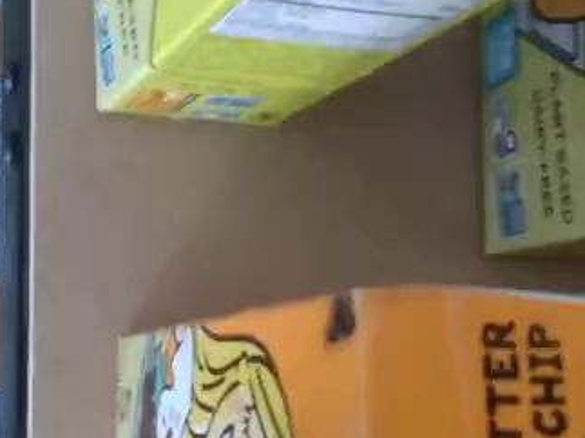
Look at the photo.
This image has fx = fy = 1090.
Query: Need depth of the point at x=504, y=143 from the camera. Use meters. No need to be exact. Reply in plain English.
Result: The depth of the point at x=504, y=143 is 0.30 meters.
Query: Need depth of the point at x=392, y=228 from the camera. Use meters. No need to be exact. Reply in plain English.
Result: The depth of the point at x=392, y=228 is 0.30 meters.
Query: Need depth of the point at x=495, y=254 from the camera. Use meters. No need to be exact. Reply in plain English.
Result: The depth of the point at x=495, y=254 is 0.30 meters.
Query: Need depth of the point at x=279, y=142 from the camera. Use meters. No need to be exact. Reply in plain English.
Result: The depth of the point at x=279, y=142 is 0.29 meters.
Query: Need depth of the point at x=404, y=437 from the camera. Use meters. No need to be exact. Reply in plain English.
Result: The depth of the point at x=404, y=437 is 0.13 meters.
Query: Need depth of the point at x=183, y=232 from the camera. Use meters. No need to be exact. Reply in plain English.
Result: The depth of the point at x=183, y=232 is 0.27 meters.
